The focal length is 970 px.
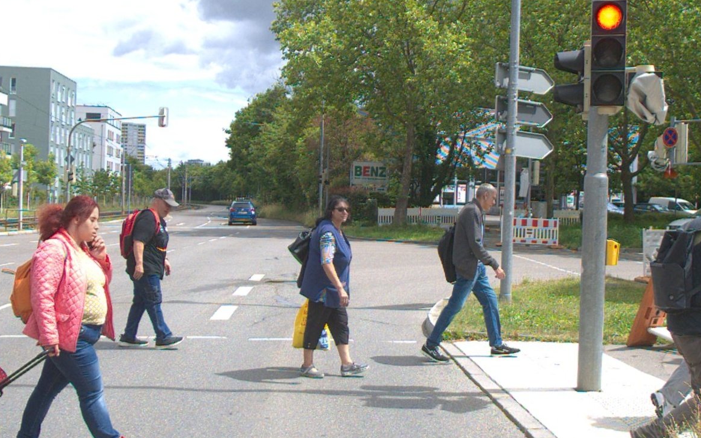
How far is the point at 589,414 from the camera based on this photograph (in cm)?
712

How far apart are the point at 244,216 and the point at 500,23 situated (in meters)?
21.5

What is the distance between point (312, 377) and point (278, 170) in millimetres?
65685

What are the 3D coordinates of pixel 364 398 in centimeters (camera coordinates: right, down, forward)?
(11, 138, 780)

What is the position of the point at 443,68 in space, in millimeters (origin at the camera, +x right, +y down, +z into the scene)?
(3933, -6050, 40863)

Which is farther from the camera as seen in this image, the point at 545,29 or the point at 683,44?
the point at 545,29

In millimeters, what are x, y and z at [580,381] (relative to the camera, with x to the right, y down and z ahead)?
(1974, 1332, 8376)

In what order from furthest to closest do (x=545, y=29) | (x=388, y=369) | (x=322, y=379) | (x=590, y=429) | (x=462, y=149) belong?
(x=462, y=149) → (x=545, y=29) → (x=388, y=369) → (x=322, y=379) → (x=590, y=429)

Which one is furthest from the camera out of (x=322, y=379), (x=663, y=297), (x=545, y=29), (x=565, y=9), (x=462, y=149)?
(x=462, y=149)

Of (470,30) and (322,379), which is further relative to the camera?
(470,30)

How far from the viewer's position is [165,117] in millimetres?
52468

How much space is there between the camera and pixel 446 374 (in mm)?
8981

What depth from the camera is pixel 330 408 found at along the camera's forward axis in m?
7.38

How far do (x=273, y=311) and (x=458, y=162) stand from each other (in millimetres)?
41195

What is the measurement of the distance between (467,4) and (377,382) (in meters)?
36.5

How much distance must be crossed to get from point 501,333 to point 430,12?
3918 cm

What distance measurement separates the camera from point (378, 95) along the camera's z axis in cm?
5115

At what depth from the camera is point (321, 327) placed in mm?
8684

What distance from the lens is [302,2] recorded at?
1713 inches

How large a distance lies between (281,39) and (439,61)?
716 centimetres

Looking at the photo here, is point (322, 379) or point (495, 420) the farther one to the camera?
point (322, 379)

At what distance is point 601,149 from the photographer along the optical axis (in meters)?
60.5

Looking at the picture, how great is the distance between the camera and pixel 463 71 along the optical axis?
43976 millimetres
